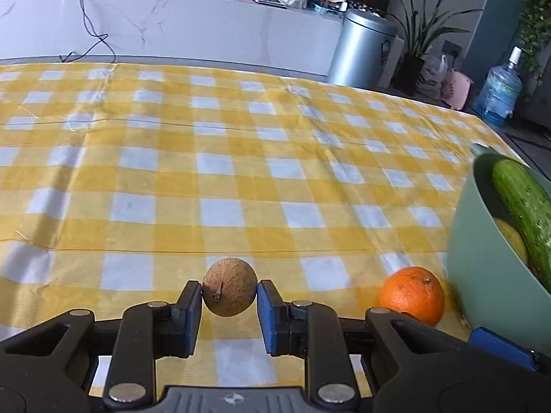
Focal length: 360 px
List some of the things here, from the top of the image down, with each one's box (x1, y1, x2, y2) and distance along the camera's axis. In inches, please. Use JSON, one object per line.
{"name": "silver trash can", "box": [328, 10, 396, 90], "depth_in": 53.6}
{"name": "blue plastic water bottle", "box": [474, 47, 522, 127], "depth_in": 73.1}

